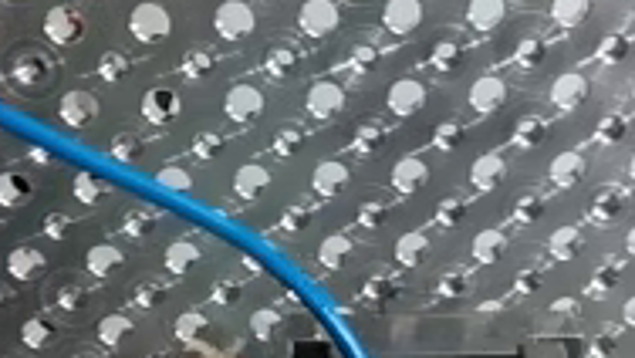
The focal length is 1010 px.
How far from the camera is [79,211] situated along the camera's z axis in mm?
263

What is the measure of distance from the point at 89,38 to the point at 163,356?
86 mm

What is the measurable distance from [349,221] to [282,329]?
0.118ft

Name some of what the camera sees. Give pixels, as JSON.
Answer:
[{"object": "cable", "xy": [8, 123]}]

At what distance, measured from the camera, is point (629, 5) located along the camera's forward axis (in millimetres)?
239

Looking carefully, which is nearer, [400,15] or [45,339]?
[400,15]

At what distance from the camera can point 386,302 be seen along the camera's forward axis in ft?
0.872

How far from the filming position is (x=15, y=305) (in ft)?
0.891

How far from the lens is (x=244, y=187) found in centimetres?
25.9

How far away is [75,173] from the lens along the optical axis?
0.259m

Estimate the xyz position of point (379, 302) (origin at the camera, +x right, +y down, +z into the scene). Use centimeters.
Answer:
(1.6, 3.2, 26.6)

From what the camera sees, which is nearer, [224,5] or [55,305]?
[224,5]

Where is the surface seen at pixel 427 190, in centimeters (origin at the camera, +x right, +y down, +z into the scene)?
(2.8, 0.3, 25.6)

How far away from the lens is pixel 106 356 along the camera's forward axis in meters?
0.275

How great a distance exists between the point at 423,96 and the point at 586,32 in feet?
0.136

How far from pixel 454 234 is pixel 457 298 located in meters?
0.018

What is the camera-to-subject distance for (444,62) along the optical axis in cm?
24.6
